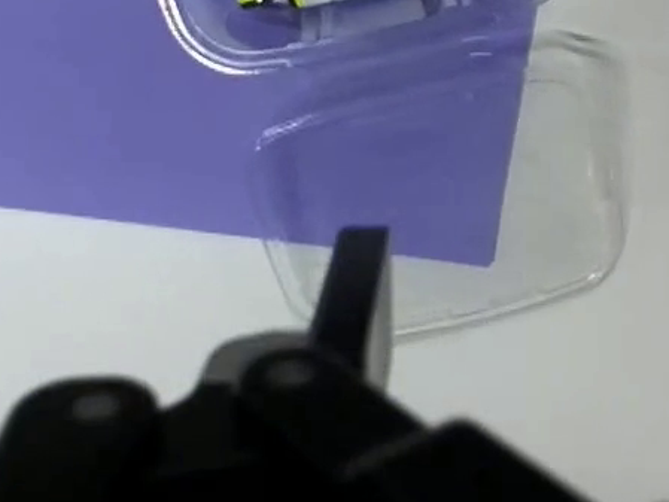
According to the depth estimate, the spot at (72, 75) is 0.54 m from the camera.
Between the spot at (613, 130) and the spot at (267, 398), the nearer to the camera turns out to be the spot at (267, 398).
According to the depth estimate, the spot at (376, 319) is 0.14 m from the camera.
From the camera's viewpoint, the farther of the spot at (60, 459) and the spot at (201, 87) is the spot at (201, 87).
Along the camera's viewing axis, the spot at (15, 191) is 0.56 m out.
